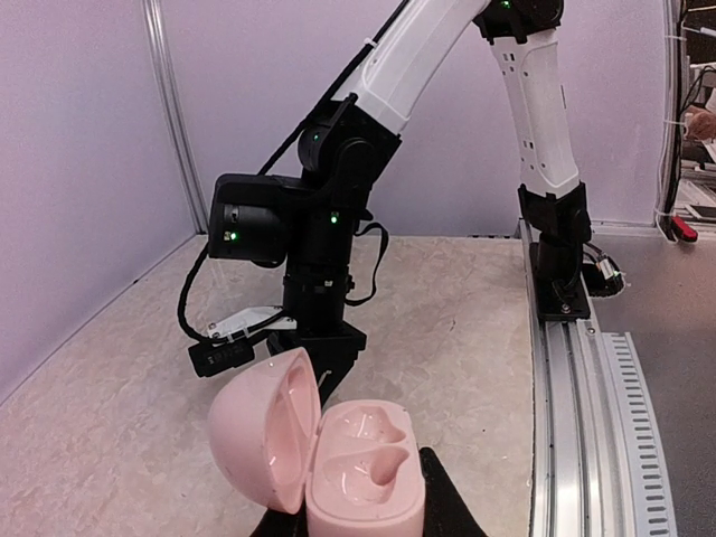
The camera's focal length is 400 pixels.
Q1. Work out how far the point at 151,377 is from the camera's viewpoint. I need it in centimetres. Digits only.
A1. 45.5

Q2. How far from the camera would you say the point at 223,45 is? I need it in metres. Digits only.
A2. 0.699

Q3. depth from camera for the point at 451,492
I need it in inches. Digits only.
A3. 2.7

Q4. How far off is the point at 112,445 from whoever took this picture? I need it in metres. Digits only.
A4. 0.354

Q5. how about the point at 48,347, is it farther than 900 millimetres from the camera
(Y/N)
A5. N

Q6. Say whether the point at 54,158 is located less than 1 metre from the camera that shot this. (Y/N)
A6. Y

